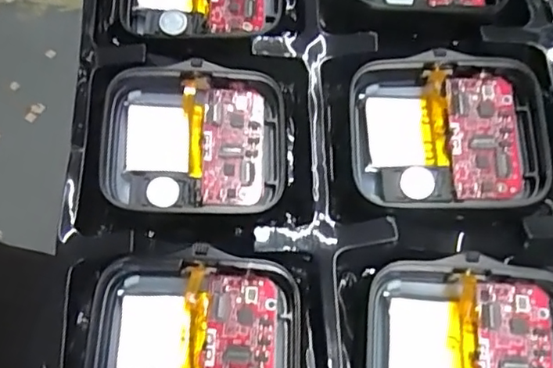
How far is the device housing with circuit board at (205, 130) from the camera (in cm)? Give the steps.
Edge pixels: (101, 136), (285, 136)
Real size ≈ 4.3 cm
Size in the image = 285 - 101 = 184 px
Focal length ≈ 580 px
Depth = focal length * real size / size in the image = 580 * 4.3 / 184 = 13.6 cm
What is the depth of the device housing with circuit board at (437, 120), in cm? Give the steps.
Edge pixels: (350, 129), (546, 129)
Real size ≈ 4.4 cm
Size in the image = 546 - 350 = 196 px
Depth = focal length * real size / size in the image = 580 * 4.4 / 196 = 13.0 cm
